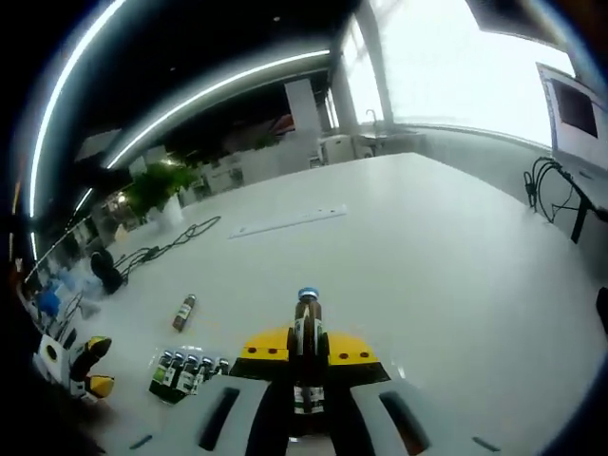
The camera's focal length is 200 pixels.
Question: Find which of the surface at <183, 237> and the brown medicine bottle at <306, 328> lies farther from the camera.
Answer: surface at <183, 237>

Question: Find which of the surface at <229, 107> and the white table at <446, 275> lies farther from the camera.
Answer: surface at <229, 107>

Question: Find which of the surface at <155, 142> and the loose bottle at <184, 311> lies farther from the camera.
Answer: surface at <155, 142>

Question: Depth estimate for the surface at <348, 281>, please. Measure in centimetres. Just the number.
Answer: 25.8

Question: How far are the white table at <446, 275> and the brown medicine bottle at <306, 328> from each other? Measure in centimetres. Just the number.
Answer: 20.9

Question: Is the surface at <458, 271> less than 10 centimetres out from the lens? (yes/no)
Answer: no

